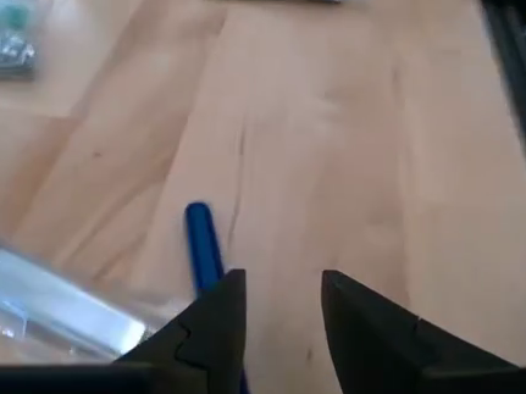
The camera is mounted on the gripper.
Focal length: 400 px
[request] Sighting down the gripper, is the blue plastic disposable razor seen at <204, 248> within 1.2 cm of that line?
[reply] Nope
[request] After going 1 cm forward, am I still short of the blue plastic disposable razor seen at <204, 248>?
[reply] Yep
